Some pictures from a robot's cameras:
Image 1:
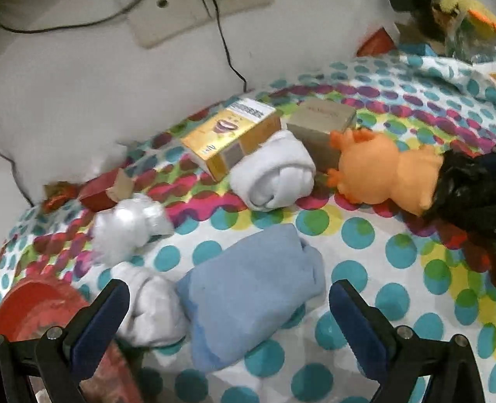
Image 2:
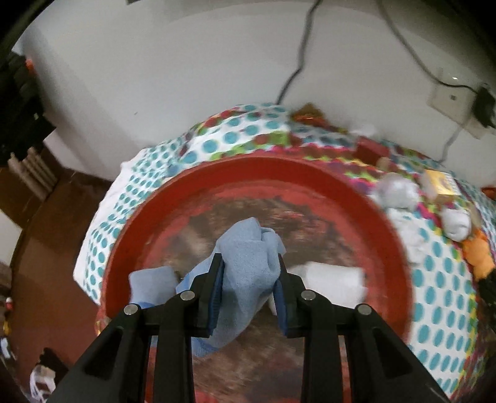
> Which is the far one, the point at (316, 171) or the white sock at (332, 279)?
Looks like the point at (316, 171).
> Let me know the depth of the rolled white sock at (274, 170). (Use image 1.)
Roughly 5.9in from the viewpoint.
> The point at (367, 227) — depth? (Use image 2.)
Somewhere near 7.5in.
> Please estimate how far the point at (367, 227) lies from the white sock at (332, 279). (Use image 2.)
It's about 3.8in.
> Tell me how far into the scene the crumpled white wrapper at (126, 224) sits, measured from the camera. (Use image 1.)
I'd estimate 6.7in.
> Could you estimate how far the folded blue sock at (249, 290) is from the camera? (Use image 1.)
4.4in or so.
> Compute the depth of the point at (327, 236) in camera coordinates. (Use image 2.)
8.0in, roughly.
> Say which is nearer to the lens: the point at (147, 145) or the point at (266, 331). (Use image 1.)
It looks like the point at (266, 331) is nearer.
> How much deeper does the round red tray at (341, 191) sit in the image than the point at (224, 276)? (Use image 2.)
Just about 4.1in.
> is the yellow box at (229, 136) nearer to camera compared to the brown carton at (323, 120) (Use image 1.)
No
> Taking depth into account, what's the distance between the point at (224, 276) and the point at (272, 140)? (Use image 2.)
My estimate is 9.0in.
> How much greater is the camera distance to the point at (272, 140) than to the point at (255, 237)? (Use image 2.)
Roughly 6.0in farther from the camera.
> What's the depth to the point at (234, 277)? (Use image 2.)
Maybe 3.9in.
